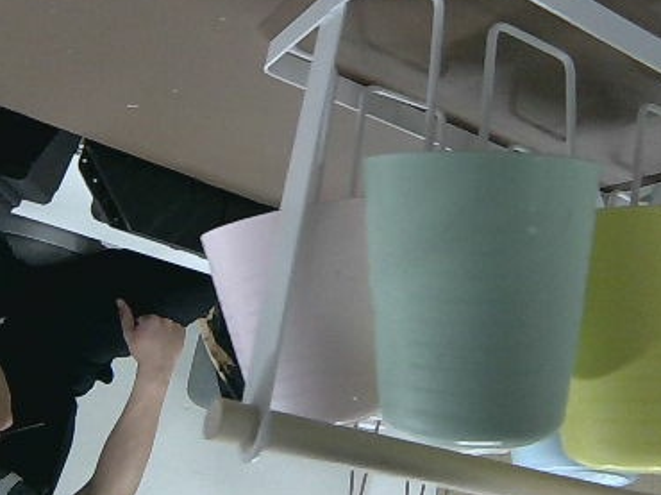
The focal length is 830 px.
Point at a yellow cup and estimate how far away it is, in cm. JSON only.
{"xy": [654, 390], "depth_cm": 26.4}
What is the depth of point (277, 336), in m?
0.27
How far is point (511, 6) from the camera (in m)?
0.31
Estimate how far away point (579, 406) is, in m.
0.27
